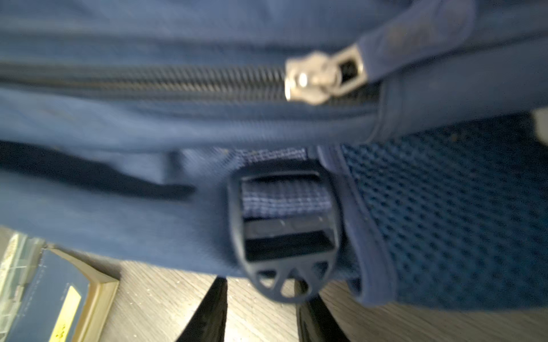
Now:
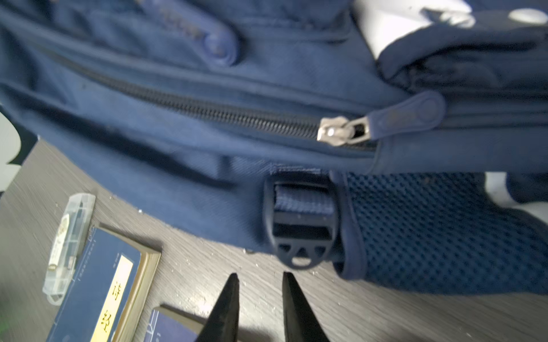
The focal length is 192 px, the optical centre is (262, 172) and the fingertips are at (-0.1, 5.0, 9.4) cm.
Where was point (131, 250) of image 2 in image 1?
[81, 280]
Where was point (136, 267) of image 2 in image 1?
[83, 302]
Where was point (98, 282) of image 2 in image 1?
[42, 319]
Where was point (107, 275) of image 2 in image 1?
[52, 310]
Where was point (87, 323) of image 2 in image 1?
out of view
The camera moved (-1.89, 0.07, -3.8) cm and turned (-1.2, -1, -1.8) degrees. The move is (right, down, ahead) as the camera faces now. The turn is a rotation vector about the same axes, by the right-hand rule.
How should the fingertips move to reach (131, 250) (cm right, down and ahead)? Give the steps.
Match in image 1: (81, 280)
Lens distortion: small
Without the rotation = (81, 280) rotated by (1.2, 1, 1.8) degrees = (86, 268)
Parallax in x = 86 - 131 = -45 px
Pixels from centre = 86 - 262 = -176 px
Depth = (focal length · move right - pixels from centre · move ahead) / parallax = (192 · (-1.89) - (-176) · (-3.8)) / (-45) = (-362.88 - 668.8) / (-45) = -1031.68 / (-45) = 22.9 cm
Right of the camera ≈ -15.6 cm
Down from the camera ≈ 8.7 cm
From the fingertips = (right, down, depth) - fingertips = (-15.6, 8.7, 22.9) - (-0.1, 5.0, 9.4) = (-15.5, 3.7, 13.5) cm
Between the fingers? no
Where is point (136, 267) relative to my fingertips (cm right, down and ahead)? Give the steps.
Match in image 1: (83, 302)
Lens distortion: small
Without the rotation = (83, 302) rotated by (1.2, 1, 1.8) degrees = (88, 289)
Parallax in x = 88 - 136 = -48 px
Pixels from centre = 88 - 262 = -174 px
Depth = (focal length · move right - pixels from centre · move ahead) / parallax = (192 · (-1.89) - (-174) · (-3.8)) / (-48) = (-362.88 - 661.2) / (-48) = -1024.08 / (-48) = 21.3 cm
Right of the camera ≈ -14.0 cm
Down from the camera ≈ 9.9 cm
From the fingertips = (right, down, depth) - fingertips = (-14.0, 9.9, 21.3) - (-0.1, 5.0, 9.4) = (-13.9, 4.9, 11.9) cm
Between the fingers? no
